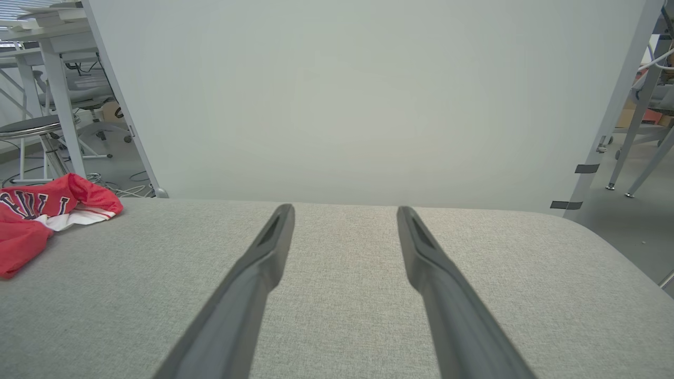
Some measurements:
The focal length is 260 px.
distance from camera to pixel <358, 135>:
630 mm.
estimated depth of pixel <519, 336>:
240 mm.
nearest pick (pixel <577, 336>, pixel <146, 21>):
Pixel <577, 336>.
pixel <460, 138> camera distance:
580 mm.
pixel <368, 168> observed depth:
665 mm.
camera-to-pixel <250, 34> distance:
574 mm.
